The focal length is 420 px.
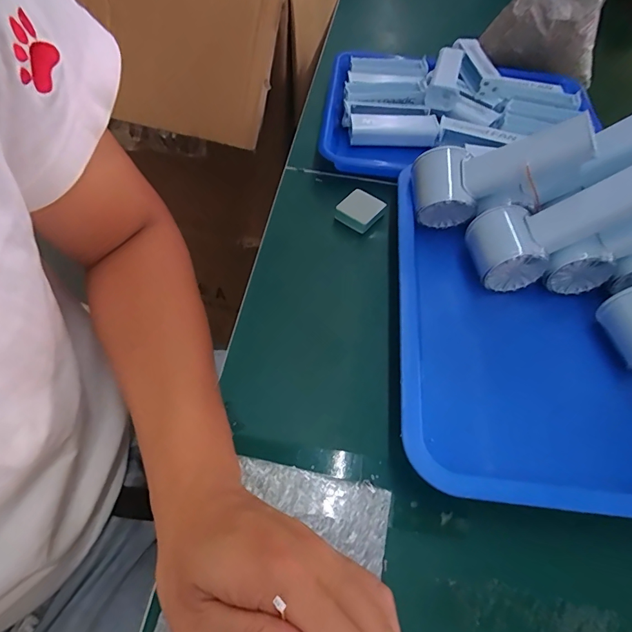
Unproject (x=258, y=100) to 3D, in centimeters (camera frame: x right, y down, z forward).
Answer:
(-6.9, -25.7, 50.4)

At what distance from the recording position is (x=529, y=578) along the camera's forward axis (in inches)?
10.39

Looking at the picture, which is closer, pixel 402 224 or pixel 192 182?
pixel 402 224

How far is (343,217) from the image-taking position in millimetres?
428

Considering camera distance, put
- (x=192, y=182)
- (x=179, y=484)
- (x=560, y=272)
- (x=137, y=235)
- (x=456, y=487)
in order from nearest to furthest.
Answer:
(x=179, y=484) → (x=456, y=487) → (x=137, y=235) → (x=560, y=272) → (x=192, y=182)

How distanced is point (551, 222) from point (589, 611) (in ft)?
0.924

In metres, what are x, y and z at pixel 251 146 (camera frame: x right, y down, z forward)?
(-0.080, -0.209, 0.521)

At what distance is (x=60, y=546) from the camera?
0.932ft

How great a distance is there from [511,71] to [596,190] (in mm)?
338

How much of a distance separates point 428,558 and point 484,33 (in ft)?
2.300

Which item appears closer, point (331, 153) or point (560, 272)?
point (560, 272)

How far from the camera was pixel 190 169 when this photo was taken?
566mm

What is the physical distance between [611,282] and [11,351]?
1.475 feet

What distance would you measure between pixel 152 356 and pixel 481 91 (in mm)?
495

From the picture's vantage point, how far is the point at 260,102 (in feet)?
1.661

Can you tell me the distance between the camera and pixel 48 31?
8.79 inches

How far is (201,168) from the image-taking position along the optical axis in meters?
0.568

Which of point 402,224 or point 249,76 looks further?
point 249,76

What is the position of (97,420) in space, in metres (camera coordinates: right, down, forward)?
(-0.172, 0.082, 0.332)

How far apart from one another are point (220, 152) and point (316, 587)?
51.7 centimetres

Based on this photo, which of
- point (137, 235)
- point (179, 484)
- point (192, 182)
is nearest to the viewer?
point (179, 484)

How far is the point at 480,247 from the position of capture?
0.388 metres

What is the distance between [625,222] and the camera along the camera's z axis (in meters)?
0.340
